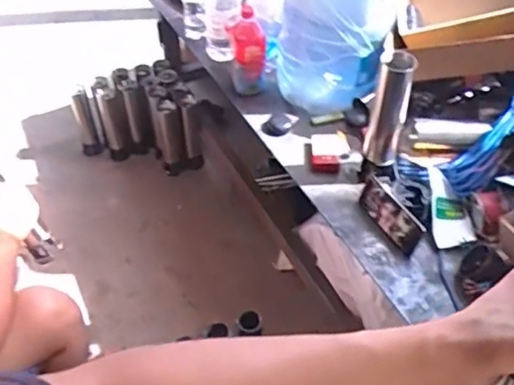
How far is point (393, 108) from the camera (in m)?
1.109
